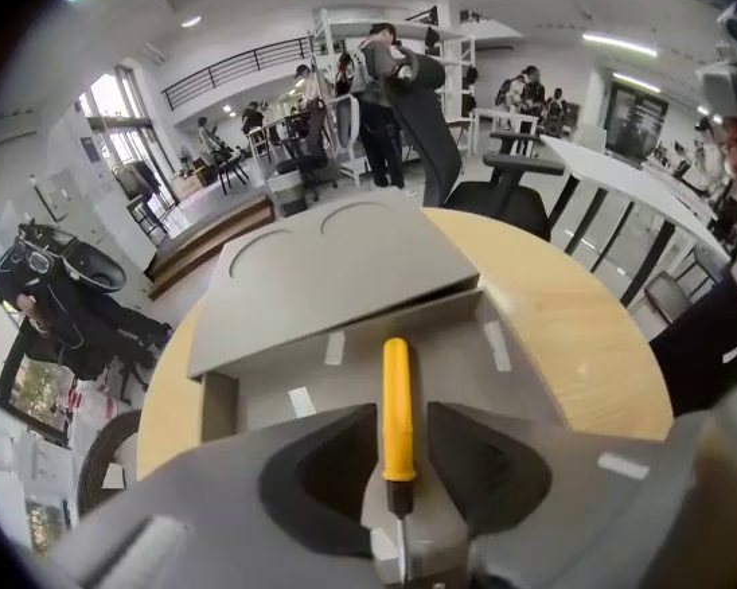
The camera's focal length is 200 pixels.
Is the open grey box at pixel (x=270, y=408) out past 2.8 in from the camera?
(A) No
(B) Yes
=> B
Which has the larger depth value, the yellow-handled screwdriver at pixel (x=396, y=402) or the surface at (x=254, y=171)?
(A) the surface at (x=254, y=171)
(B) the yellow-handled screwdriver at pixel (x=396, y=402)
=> A
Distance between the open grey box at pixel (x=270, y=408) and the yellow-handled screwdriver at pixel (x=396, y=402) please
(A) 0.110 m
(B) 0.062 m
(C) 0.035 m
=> A
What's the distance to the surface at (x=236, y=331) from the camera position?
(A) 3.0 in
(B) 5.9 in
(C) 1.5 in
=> B
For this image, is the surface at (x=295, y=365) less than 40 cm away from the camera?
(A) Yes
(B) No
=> A
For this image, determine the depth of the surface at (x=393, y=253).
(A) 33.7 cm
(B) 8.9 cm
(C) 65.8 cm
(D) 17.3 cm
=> D
